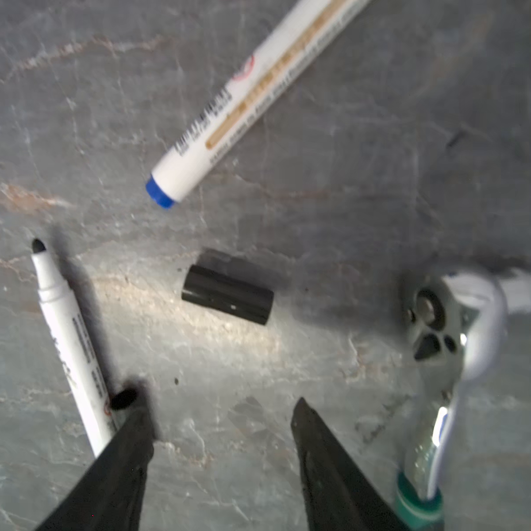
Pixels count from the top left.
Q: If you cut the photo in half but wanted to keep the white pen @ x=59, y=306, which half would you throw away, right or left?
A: right
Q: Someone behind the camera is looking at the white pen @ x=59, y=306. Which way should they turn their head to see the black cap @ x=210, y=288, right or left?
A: right
